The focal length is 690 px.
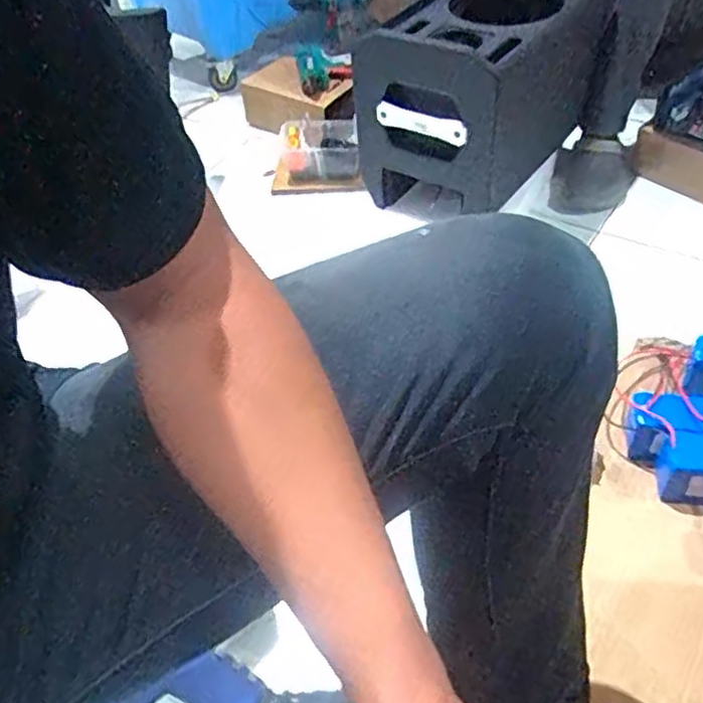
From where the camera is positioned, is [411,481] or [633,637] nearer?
[411,481]

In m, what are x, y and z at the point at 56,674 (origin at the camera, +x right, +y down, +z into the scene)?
(-0.161, 0.176, 0.375)

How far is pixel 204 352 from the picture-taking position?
1.092ft

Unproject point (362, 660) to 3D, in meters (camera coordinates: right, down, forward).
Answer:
(0.005, 0.139, 0.313)

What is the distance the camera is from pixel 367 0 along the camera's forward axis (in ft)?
5.48

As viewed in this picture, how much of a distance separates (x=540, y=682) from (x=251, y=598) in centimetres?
23.8

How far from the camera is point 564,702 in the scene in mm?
547

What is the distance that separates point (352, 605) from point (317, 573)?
0.070 feet

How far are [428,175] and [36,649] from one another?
2.933 feet

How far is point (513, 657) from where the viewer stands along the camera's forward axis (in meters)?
0.49

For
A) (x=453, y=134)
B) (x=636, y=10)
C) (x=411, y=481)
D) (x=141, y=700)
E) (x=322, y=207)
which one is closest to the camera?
(x=411, y=481)

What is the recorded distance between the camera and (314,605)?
323mm

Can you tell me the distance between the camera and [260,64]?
1626 millimetres

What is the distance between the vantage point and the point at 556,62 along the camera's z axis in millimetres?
1262

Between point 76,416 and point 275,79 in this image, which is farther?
point 275,79

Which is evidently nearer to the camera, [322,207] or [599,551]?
[599,551]

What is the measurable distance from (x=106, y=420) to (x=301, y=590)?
0.497ft

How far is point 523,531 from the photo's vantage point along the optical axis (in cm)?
45.0

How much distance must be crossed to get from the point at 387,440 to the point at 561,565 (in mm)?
201

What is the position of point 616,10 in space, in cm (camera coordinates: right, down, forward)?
(43.6, -56.3, 113.7)

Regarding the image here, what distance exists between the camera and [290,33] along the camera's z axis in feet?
5.23

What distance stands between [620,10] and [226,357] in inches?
43.91

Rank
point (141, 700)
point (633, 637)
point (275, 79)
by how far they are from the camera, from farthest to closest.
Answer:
point (275, 79), point (633, 637), point (141, 700)
